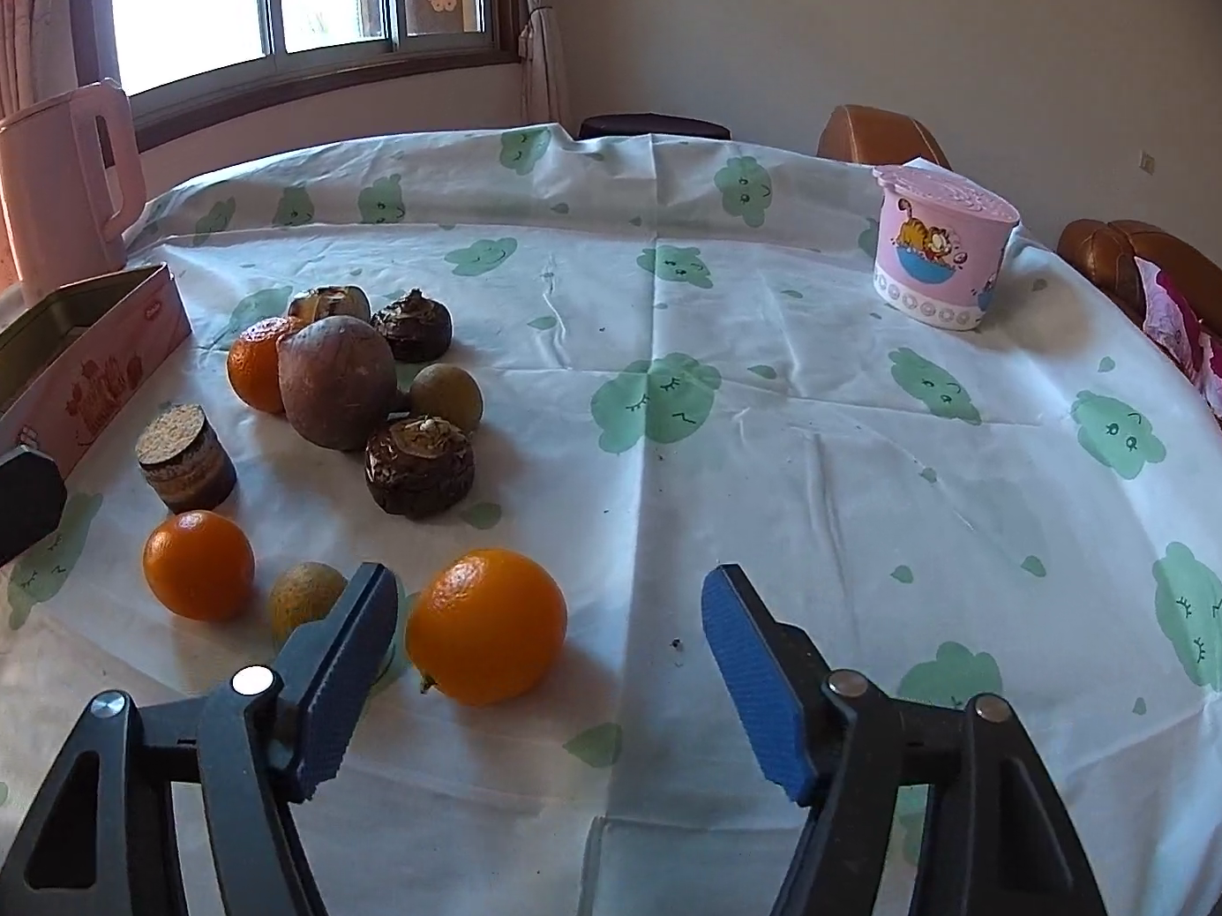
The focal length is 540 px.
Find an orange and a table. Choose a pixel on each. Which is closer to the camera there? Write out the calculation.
Orange: at (488, 623), depth ≈ 11.0 cm
Table: at (805, 440), depth ≈ 19.1 cm
Comparison: 11.0 < 19.1
Answer: orange
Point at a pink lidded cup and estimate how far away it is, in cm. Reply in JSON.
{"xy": [938, 246], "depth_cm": 24.1}
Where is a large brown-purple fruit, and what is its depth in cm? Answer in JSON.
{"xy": [335, 380], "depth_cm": 17.1}
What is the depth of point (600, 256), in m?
0.33
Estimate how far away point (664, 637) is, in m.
0.13
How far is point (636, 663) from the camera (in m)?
0.13
